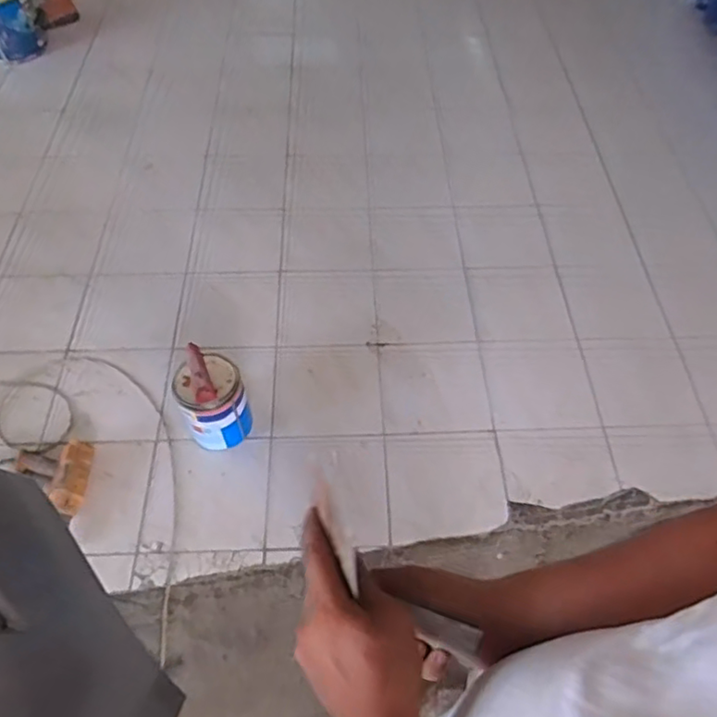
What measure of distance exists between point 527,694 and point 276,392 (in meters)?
1.477

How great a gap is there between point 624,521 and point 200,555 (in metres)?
1.080

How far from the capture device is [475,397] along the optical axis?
177.4 cm

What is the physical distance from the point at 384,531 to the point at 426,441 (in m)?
0.275

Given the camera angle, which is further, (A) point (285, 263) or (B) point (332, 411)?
(A) point (285, 263)

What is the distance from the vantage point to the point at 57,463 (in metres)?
1.590

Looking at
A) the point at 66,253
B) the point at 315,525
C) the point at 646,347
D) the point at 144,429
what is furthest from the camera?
the point at 66,253

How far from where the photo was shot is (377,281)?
2072 mm

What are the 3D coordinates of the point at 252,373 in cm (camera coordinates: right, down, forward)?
(-30.8, 4.3, 178.6)

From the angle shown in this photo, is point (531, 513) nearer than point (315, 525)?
No

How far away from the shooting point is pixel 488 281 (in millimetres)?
2058

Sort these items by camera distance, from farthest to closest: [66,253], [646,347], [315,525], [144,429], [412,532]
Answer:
[66,253] > [646,347] > [144,429] > [412,532] > [315,525]

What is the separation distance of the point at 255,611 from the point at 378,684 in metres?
1.139

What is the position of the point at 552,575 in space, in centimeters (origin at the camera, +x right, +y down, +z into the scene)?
(14.5, 16.2, 45.1)

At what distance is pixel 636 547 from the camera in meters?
0.439

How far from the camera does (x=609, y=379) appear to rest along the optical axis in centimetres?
185.7

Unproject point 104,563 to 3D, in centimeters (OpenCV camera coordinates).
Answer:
(-61.2, 49.5, 148.9)

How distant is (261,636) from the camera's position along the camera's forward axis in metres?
1.383

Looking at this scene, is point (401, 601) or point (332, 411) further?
point (332, 411)

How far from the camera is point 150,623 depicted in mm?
1415

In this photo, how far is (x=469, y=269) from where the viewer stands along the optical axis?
2098mm

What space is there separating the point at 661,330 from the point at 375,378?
3.172ft

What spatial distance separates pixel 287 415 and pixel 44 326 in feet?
2.723
